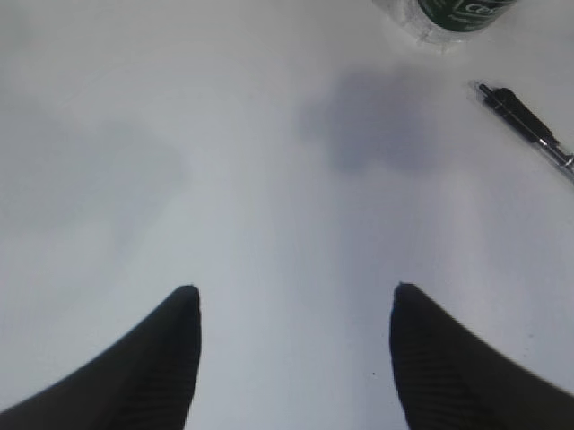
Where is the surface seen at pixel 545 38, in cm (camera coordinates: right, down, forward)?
(17.2, -10.8, 29.7)

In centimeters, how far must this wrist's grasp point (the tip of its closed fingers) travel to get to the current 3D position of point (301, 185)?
17.2

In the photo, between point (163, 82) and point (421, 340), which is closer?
point (421, 340)

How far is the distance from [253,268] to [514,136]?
0.193 meters

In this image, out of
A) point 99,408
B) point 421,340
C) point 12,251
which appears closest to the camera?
point 99,408

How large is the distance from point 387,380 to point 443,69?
20.7cm

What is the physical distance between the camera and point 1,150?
0.918 ft

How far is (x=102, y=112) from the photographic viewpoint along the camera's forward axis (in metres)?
0.283

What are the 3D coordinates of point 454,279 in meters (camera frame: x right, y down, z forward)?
(0.109, 0.052, 0.291)

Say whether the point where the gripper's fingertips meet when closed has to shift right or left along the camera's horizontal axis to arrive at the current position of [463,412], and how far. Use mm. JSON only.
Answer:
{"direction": "right", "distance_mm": 27}

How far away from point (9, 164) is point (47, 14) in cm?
9.8

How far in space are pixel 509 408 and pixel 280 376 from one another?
23.7cm

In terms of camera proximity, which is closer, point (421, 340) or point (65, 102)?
point (421, 340)

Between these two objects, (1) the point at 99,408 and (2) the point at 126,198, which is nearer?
(1) the point at 99,408

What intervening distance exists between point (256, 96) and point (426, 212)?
0.135 metres

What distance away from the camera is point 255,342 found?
0.284 metres

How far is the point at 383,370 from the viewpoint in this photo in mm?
288

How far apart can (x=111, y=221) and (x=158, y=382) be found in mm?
214

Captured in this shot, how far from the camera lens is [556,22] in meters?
0.297

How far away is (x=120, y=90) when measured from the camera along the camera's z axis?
283mm

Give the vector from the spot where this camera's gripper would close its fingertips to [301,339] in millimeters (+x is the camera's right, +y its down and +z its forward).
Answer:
(7, 58, 165)

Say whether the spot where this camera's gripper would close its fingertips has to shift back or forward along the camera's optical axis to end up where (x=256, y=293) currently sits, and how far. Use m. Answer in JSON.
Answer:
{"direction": "forward", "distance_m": 0.165}

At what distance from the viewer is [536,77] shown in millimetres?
296

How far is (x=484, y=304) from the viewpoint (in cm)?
29.1

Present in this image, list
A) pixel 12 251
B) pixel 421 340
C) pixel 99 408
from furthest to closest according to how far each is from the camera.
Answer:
pixel 12 251 → pixel 421 340 → pixel 99 408

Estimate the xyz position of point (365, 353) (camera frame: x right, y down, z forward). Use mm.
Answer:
(51, 99, 287)

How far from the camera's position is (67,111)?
0.282m
